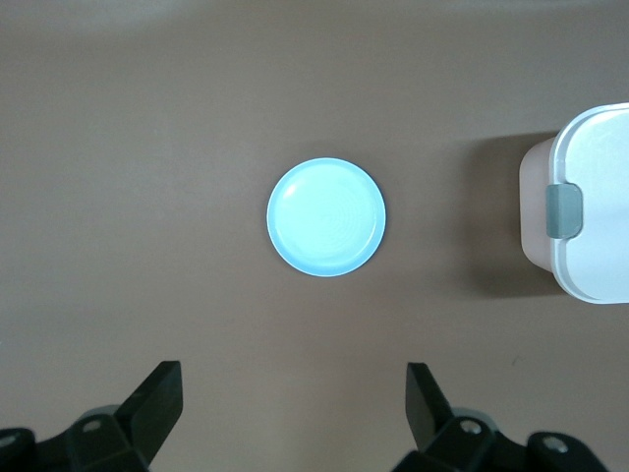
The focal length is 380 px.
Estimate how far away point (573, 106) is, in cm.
57.9
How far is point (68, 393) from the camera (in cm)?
66.3
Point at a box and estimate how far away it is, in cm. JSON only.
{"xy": [590, 216], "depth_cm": 44.7}
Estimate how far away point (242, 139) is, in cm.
60.3
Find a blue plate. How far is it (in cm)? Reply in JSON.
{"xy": [327, 216], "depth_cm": 60.6}
